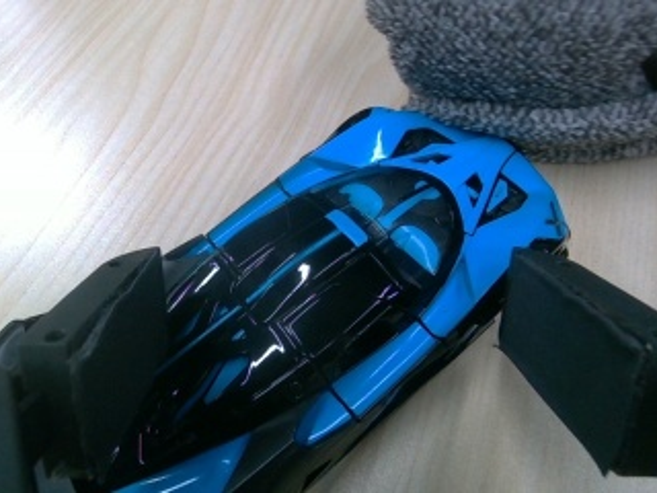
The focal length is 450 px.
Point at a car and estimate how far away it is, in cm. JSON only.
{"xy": [335, 292], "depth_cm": 9.4}
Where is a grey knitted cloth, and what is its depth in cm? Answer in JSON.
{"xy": [520, 68], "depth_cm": 11.7}
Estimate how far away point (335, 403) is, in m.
0.091
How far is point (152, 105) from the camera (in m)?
0.183
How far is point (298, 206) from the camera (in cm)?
11.0
